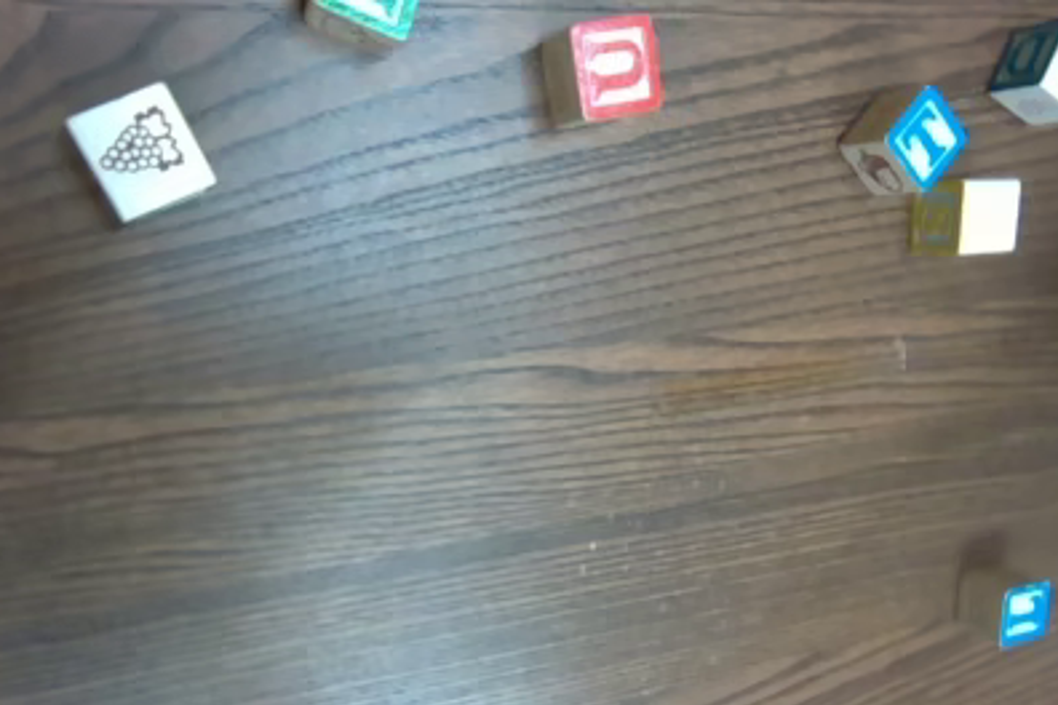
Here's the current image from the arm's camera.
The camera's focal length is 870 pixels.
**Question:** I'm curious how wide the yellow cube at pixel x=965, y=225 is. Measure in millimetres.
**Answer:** ~30 millimetres

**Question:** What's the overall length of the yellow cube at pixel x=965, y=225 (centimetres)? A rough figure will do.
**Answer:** ~4 centimetres

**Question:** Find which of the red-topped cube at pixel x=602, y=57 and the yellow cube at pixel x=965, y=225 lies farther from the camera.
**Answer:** the yellow cube

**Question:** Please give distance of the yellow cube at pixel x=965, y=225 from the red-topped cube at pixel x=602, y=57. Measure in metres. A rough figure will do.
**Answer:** ~0.17 metres

